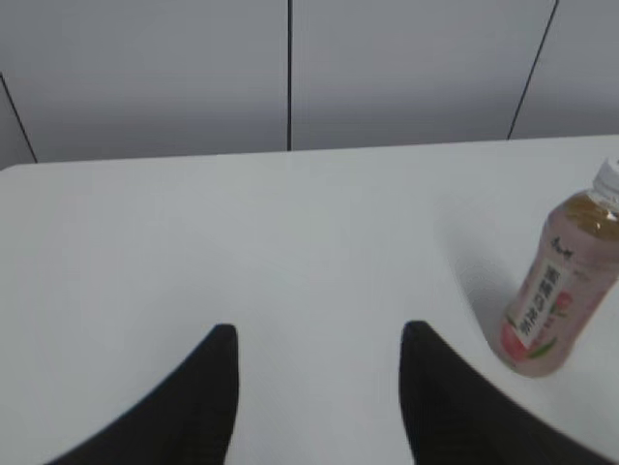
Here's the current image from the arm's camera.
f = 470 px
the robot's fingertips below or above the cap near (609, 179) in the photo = below
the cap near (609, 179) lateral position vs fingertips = 18.8cm to the right
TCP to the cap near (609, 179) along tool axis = 19.7cm
